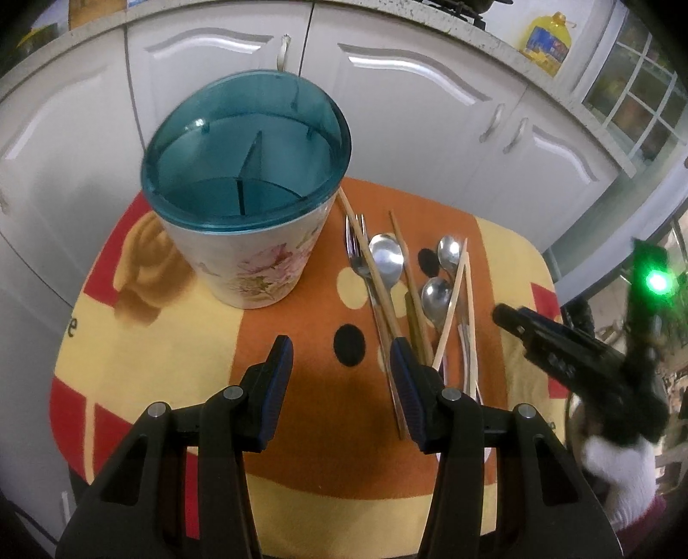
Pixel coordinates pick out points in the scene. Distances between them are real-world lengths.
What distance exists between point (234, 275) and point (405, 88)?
0.497 meters

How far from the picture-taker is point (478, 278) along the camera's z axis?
278 millimetres

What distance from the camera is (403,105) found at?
1.449 feet

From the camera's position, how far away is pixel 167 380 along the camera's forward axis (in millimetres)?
160

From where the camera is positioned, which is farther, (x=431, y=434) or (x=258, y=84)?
(x=258, y=84)

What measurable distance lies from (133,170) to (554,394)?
3.330 feet

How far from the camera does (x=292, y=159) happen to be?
0.167 m

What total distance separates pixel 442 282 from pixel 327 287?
11.0cm

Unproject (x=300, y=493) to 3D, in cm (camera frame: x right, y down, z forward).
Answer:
(-2.8, 15.0, 14.2)

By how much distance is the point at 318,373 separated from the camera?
19.2 centimetres

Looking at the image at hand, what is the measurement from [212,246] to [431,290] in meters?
0.189

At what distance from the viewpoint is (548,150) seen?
1.424 feet

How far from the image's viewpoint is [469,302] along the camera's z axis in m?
0.247

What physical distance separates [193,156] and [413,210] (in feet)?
0.822

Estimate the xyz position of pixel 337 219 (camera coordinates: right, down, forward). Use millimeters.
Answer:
(-3, -65, 273)

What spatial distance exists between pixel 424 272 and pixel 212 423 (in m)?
0.241

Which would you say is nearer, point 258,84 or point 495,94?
point 258,84

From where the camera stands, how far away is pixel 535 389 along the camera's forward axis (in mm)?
220

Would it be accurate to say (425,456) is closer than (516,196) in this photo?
Yes

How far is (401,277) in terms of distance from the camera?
0.253 meters

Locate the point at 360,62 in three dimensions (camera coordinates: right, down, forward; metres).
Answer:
(0.039, -0.415, 0.372)

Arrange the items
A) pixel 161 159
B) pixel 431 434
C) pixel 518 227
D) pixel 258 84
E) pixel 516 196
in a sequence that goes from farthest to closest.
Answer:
1. pixel 518 227
2. pixel 516 196
3. pixel 258 84
4. pixel 161 159
5. pixel 431 434

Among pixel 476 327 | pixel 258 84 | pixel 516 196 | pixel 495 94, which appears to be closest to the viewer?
pixel 258 84
